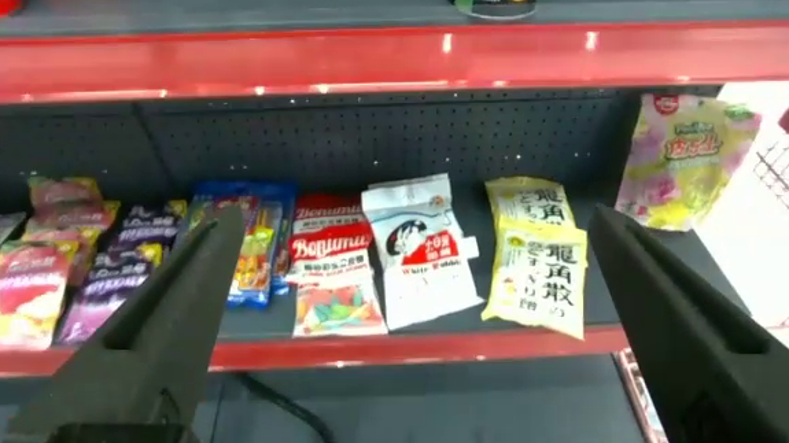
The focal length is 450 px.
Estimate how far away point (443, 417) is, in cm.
92.6
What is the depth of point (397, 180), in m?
0.787
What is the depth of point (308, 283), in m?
0.635
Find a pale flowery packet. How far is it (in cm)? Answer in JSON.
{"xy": [690, 159], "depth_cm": 67.4}
